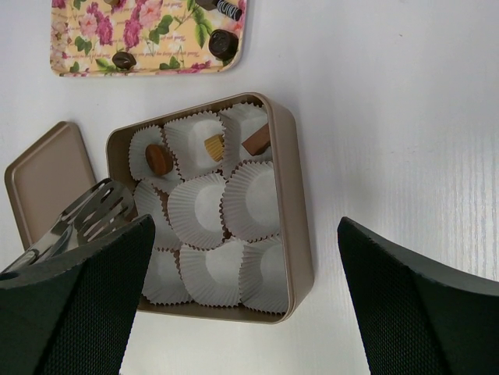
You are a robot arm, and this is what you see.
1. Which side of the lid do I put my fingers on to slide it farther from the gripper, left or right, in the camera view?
right
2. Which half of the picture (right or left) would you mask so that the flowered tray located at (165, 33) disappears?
left
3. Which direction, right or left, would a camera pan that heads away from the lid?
right
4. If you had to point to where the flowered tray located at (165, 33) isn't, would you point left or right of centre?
right
